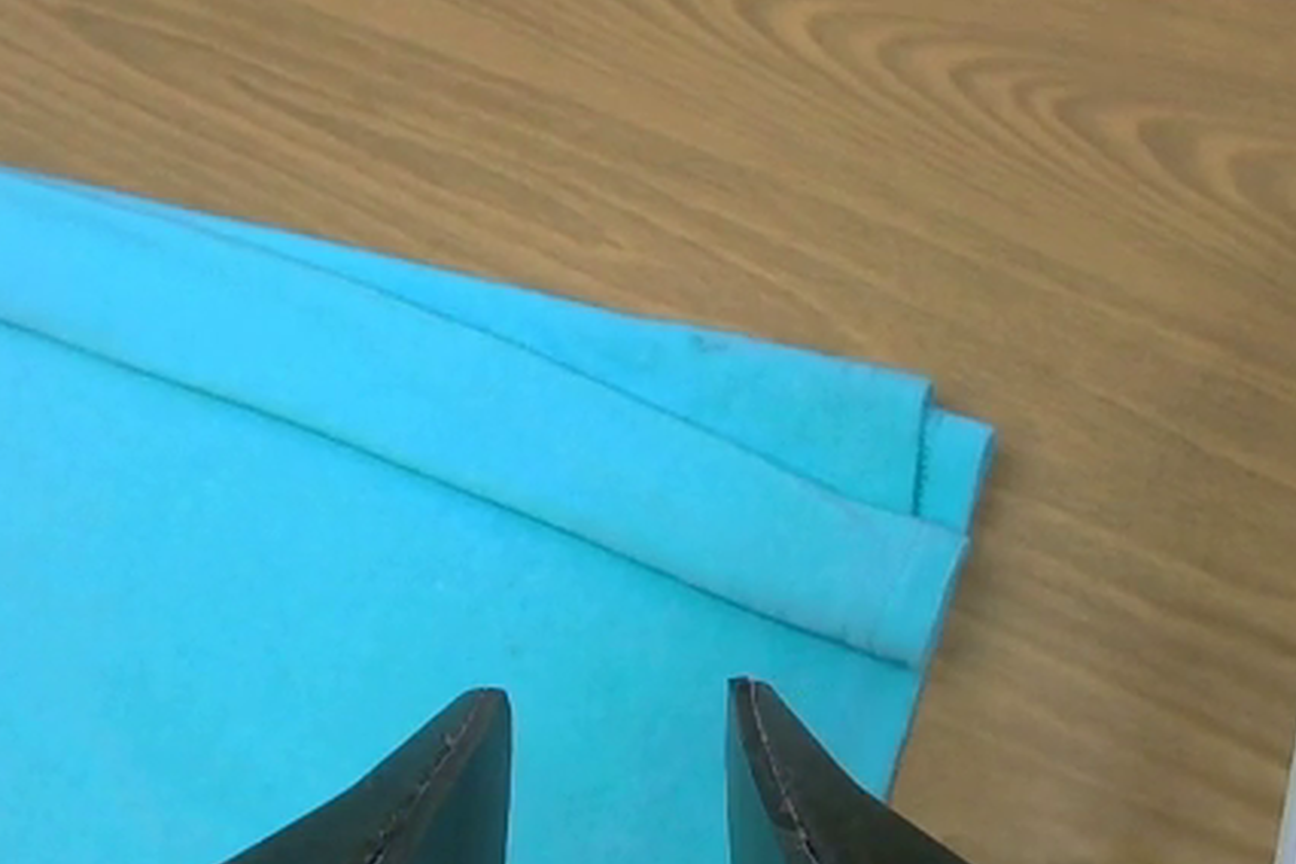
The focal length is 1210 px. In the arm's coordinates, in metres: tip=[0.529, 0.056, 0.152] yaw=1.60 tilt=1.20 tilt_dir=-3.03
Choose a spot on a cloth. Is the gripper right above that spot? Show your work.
Cloth: at (108, 512)
Spot straight below the gripper: (756, 814)
Offset right in the image ≈ -0.171 m
Offset up in the image ≈ 0.084 m
Image right, in the arm's axes = (cos(yaw), sin(yaw)) = (cos(1.60), sin(1.60)) = (-0.029, 1.000)
Image up, in the arm's axes = (-sin(yaw), cos(yaw)) = (-1.000, -0.029)
Move = offset right · image right + offset up · image up = -0.171 · (-0.029, 1.000) + 0.084 · (-1.000, -0.029) = (-0.079, -0.173) m
Goal = tip + move = (0.529, 0.056) + (-0.079, -0.173) = (0.450, -0.117) m
Distance to move = √((-0.079)² + (-0.173)²) = 0.190 m
Lined up (within 0.02 m)? 0.190 ≥ 0.02, so no
